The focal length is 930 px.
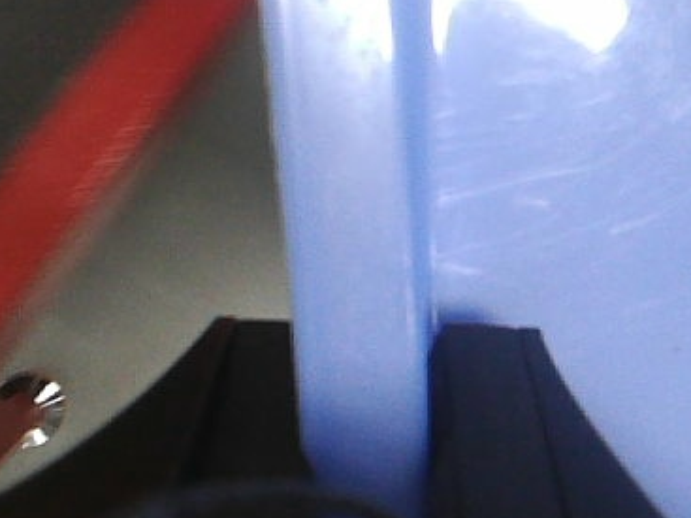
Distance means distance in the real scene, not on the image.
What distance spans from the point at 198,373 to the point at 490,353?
0.033m

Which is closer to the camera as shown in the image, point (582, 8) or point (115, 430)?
point (115, 430)

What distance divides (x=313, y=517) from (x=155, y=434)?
0.017 metres

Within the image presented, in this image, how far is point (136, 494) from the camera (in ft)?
0.259

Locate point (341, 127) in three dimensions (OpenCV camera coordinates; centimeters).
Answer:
(0.0, -1.2, 8.5)

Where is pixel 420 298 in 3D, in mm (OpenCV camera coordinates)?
(8, 4, 93)

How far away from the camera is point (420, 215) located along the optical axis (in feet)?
0.302

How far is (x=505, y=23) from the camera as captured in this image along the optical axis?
121mm

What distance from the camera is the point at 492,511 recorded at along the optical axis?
0.081 meters

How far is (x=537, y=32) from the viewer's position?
0.123m

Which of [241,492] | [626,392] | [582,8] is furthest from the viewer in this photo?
[626,392]

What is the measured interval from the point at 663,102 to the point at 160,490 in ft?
0.291

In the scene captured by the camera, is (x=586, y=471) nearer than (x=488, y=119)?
Yes

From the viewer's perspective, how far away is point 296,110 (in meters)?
0.084

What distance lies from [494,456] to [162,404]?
0.109 feet

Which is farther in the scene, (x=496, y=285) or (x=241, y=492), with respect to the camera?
(x=496, y=285)

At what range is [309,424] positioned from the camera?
0.095 meters

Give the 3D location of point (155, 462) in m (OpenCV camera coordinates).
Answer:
(-0.017, 0.018, 0.085)

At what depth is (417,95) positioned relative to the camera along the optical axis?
8.9 cm

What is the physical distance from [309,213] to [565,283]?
0.208 feet

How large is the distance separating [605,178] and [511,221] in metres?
0.015

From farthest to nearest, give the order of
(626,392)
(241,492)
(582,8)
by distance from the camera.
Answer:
(626,392), (582,8), (241,492)

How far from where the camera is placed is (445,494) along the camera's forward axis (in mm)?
85
